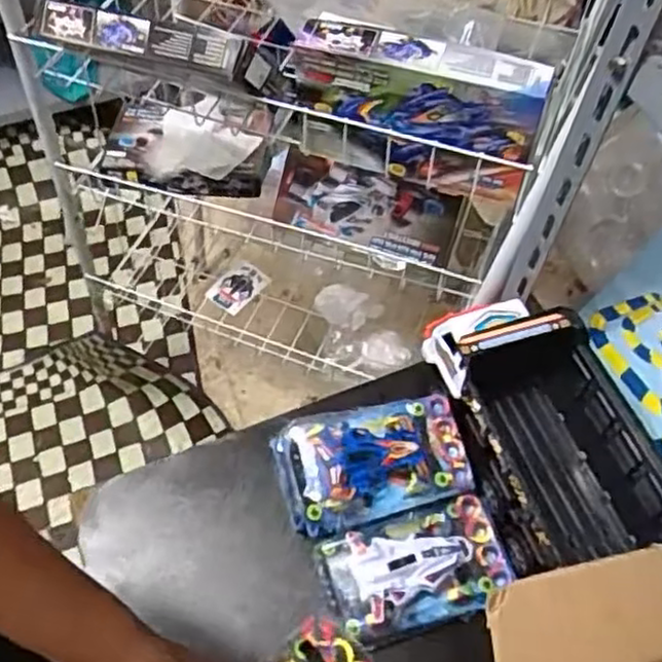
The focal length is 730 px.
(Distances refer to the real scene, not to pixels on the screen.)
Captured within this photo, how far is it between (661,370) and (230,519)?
0.464 meters

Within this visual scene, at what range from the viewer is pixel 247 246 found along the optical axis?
1745 mm

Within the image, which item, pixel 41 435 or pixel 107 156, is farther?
pixel 41 435

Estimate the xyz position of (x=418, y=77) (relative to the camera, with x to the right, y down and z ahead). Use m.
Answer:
(0.079, -0.229, 0.649)

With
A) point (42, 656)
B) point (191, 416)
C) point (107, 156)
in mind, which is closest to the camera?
point (42, 656)

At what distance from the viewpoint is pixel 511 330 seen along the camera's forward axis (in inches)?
27.23

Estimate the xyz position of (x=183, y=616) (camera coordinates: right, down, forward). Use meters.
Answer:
(-0.143, 0.273, 0.722)

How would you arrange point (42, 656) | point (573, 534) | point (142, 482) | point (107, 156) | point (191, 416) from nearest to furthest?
point (42, 656)
point (573, 534)
point (142, 482)
point (107, 156)
point (191, 416)

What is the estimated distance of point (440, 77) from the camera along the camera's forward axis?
0.642 metres

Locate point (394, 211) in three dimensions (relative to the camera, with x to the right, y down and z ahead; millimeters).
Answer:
(80, -153, 928)

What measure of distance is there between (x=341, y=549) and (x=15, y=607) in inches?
12.50

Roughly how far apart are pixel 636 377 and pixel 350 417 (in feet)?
1.009

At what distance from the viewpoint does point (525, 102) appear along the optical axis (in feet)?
2.065

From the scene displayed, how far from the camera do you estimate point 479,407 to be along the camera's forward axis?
28.54 inches

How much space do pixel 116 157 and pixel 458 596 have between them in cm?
72.2

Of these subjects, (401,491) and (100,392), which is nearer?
(401,491)

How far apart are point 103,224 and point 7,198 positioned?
0.294 metres

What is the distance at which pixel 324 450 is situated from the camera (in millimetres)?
699

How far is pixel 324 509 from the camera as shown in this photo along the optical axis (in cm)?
70.3

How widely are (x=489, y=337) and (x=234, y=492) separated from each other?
301mm

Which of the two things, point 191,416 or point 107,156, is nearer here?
point 107,156

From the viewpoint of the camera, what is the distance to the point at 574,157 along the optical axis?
1.964 feet

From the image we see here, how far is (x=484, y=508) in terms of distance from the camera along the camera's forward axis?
740 mm
